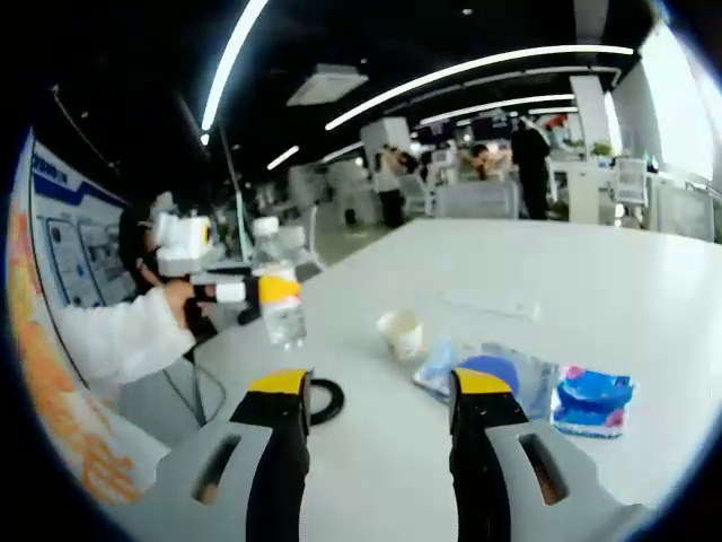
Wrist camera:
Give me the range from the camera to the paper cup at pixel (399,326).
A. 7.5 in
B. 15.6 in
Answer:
B
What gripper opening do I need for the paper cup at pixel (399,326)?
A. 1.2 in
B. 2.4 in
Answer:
B
